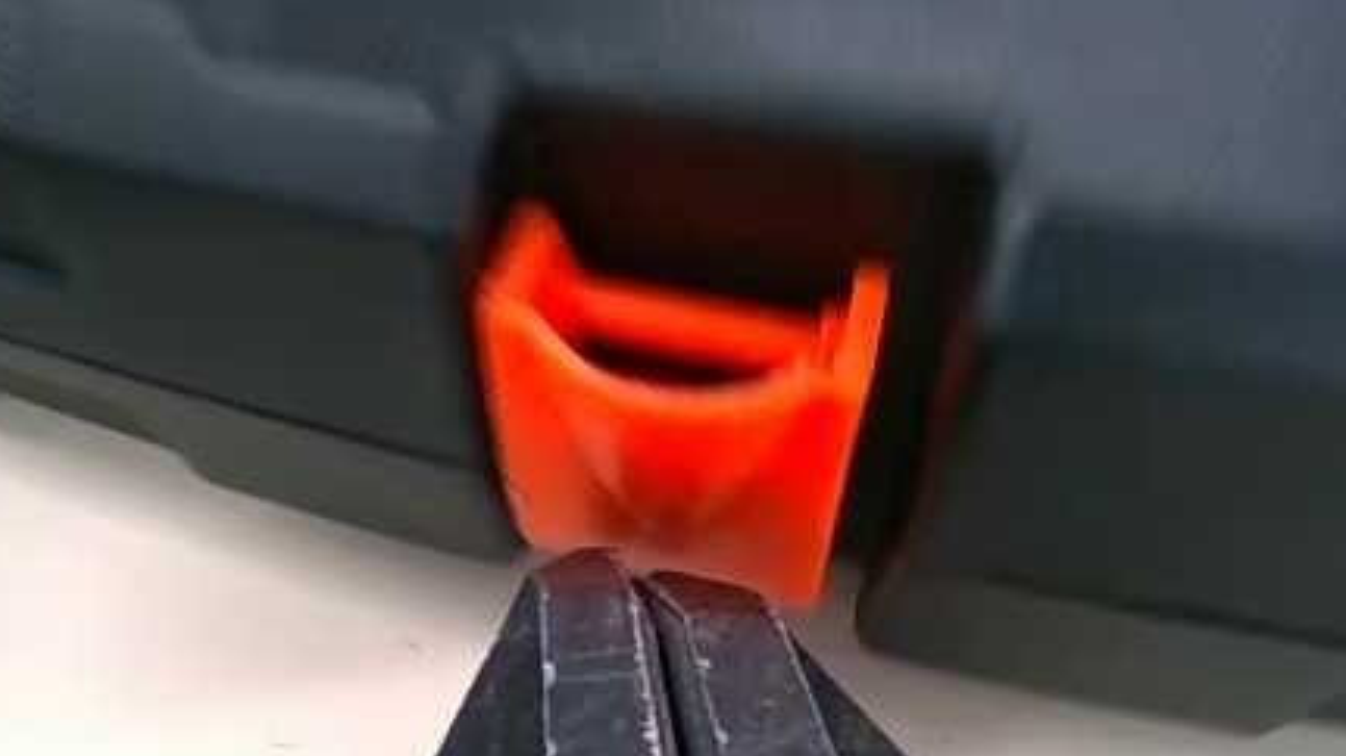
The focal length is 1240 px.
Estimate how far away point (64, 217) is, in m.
0.097
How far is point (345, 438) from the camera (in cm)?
10.8
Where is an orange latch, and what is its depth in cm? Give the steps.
Position in the image: (673, 426)
Opposite edges: (481, 355), (853, 438)
Span in the image = sqrt((853 - 481)**2 + (438 - 355)**2) = 381 px
Physical span ~ 2.7 cm
Depth = focal length * physical span / span in the image = 1240 * 2.7 / 381 = 8.8 cm
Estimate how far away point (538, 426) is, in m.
0.092
